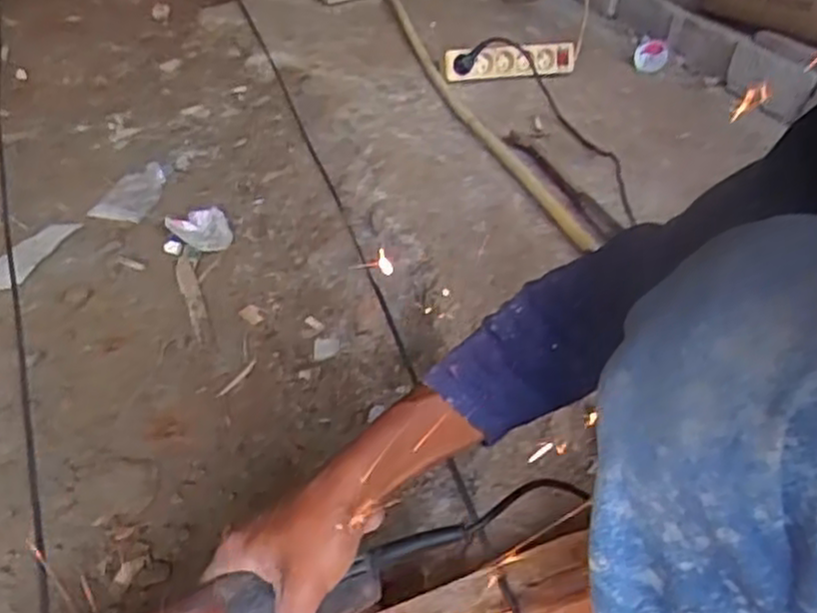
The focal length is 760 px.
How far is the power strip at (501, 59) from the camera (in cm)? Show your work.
Endpoints: (442, 65), (575, 56)
Actual size ≈ 25.0 cm
Size in pixels = √((575 - 442)² + (65 - 56)²) = 133 px
Distance from the camera = focal length × actual size / size in pixels = 760 × 25.0 / 133 = 142.9 cm
